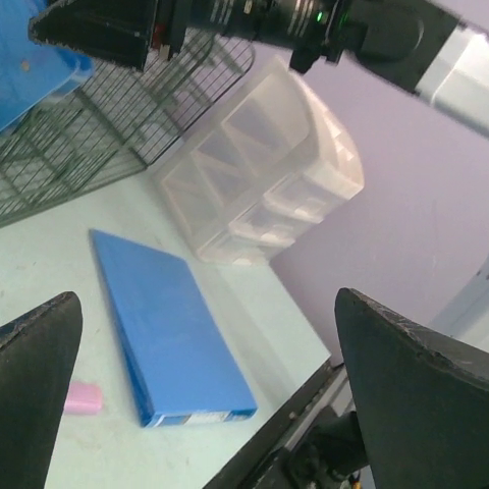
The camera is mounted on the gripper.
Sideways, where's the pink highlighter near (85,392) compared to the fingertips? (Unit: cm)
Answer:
Maybe 9.6 centimetres to the left.
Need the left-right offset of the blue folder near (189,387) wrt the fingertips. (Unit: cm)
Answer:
2.0 centimetres to the left.
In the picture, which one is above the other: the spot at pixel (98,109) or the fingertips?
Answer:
In the picture, the spot at pixel (98,109) is above the fingertips.
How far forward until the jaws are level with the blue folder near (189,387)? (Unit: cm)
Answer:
Still 8.6 centimetres.
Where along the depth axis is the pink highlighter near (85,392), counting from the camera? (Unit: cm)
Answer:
Its depth is about 33.6 centimetres.
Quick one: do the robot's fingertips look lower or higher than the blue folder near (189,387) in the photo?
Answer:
The robot's fingertips are higher in the photo.
